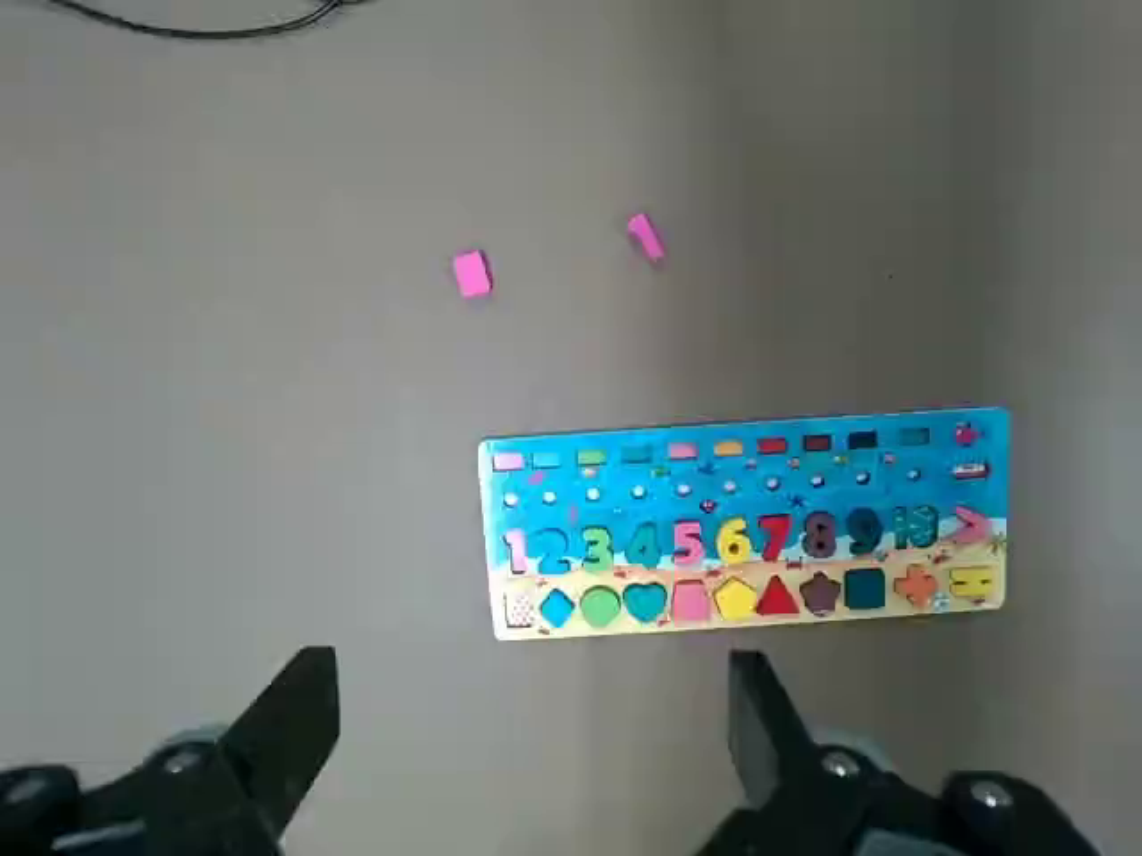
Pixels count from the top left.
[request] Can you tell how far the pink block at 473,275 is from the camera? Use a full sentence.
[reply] Seen from the camera, the pink block at 473,275 lies at a depth of 56.6cm.
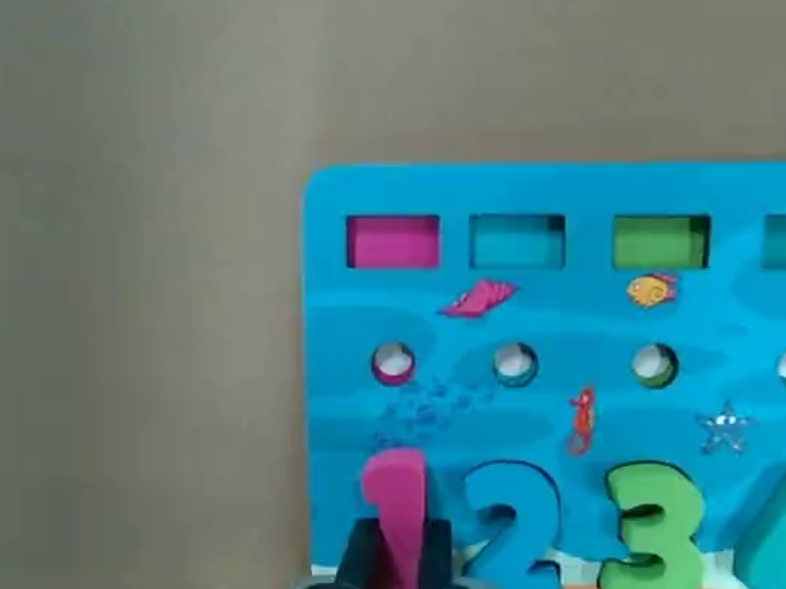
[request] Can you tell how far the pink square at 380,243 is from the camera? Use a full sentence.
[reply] Seen from the camera, the pink square at 380,243 lies at a depth of 15.9cm.
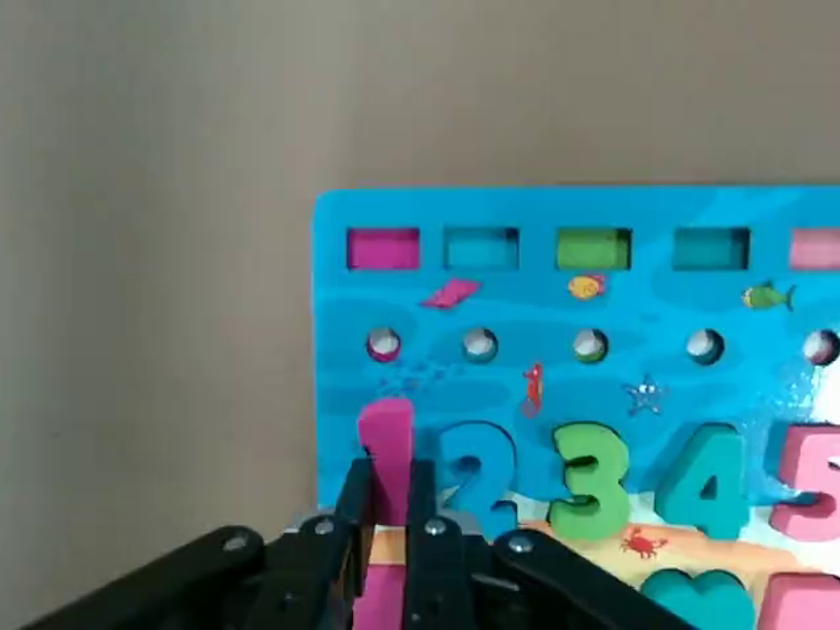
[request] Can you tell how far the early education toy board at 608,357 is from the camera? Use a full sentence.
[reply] Seen from the camera, the early education toy board at 608,357 lies at a depth of 17.4cm.
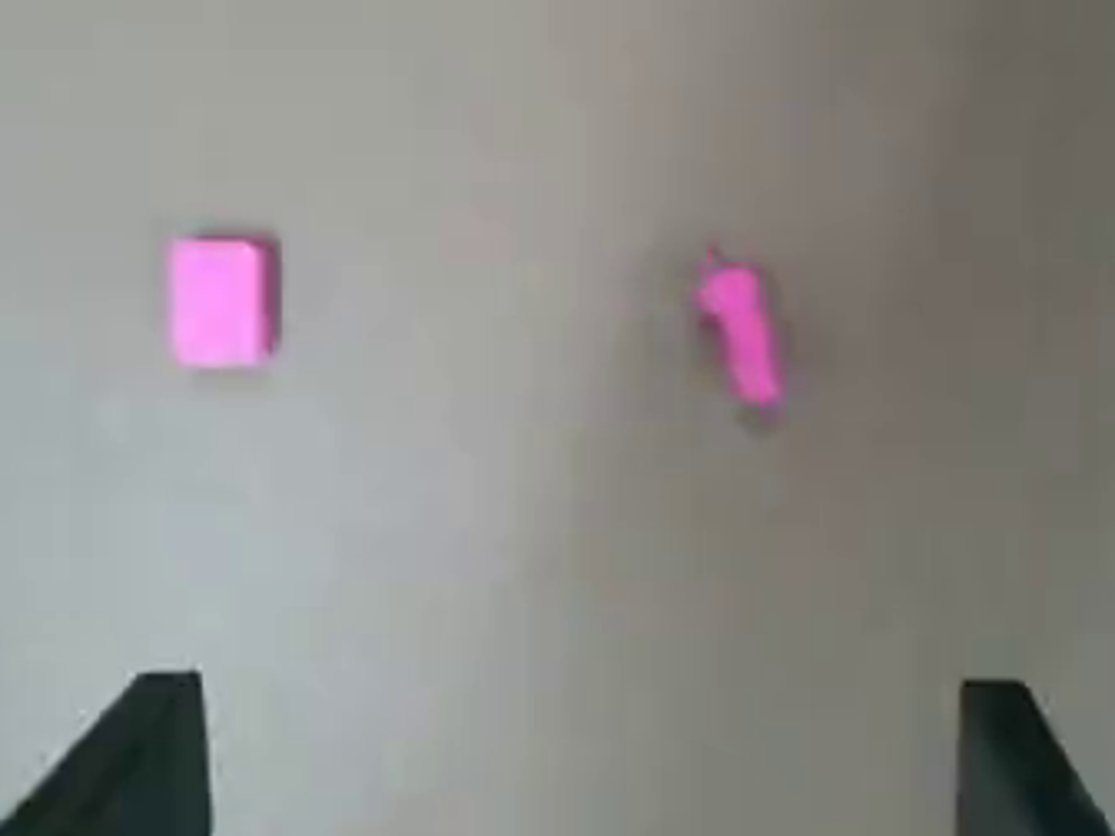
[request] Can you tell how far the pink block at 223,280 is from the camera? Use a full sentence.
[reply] Seen from the camera, the pink block at 223,280 lies at a depth of 35.1cm.
